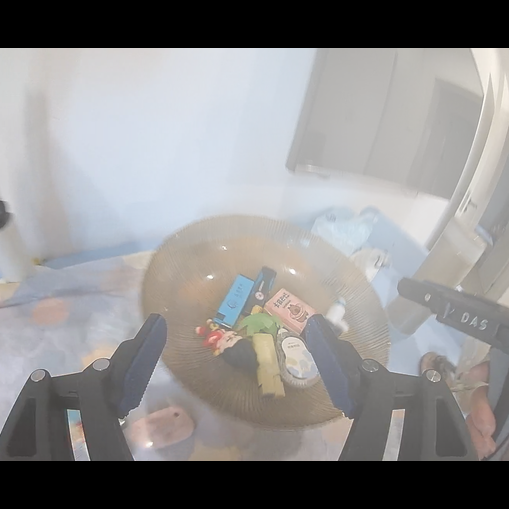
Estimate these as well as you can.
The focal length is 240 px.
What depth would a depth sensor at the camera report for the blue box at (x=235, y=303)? 10.9 inches.
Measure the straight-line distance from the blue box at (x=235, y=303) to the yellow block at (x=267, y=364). 3.4 inches.
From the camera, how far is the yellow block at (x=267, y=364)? 8.6 inches.
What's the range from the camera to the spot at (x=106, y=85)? 6.8 inches.
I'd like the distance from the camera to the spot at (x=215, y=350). 8.8 inches.
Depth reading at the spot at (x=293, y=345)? 9.6 inches.
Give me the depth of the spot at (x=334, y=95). 8.5 inches.
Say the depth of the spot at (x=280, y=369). 8.7 inches.
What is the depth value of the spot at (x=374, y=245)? 19.8 inches.
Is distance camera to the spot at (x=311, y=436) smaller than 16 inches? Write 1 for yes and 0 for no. 1
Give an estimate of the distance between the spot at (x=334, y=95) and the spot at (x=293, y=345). 11.3 inches.
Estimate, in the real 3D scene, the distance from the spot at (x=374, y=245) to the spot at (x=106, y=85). 22.6 inches.
